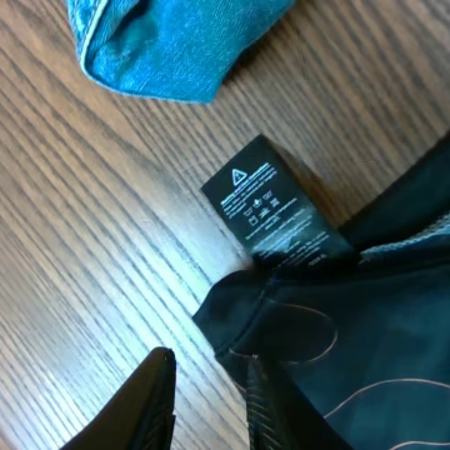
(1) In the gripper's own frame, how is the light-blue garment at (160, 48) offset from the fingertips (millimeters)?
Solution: Left: 15 mm, up: 67 mm, forward: 58 mm
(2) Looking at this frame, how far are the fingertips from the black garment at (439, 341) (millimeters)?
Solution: Approx. 78 mm
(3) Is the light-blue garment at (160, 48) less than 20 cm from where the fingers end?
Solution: Yes
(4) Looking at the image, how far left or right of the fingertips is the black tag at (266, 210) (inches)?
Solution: Right: 0.7 in
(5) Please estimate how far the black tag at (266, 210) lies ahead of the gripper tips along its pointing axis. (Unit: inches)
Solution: Approx. 2.3 in
